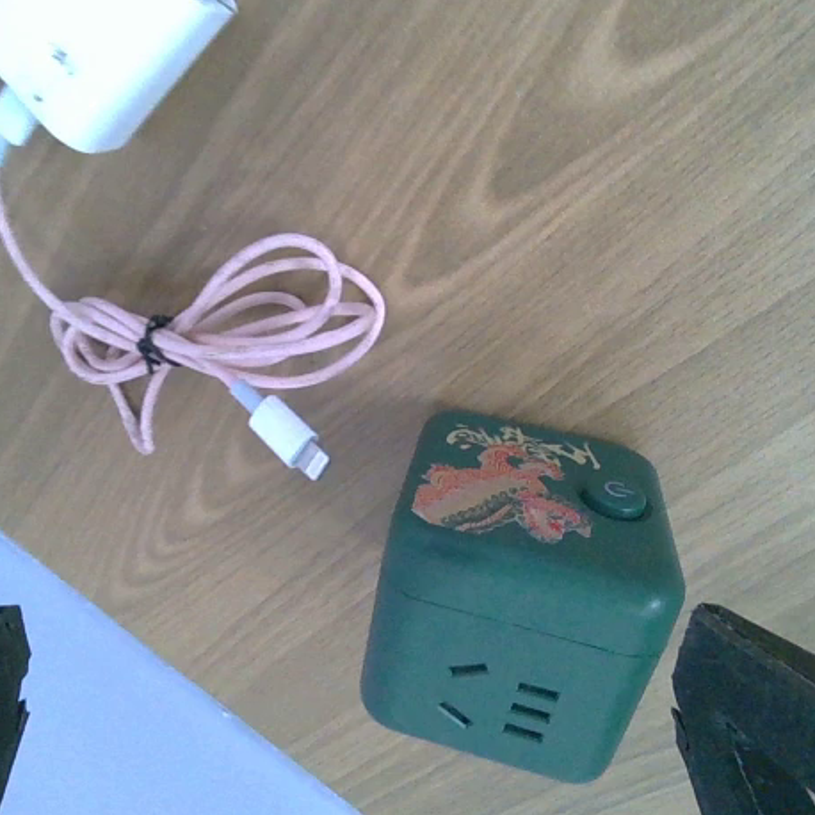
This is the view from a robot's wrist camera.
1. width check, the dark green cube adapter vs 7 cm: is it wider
nope
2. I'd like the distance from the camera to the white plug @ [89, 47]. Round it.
approximately 14 cm
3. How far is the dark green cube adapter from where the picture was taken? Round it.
approximately 13 cm
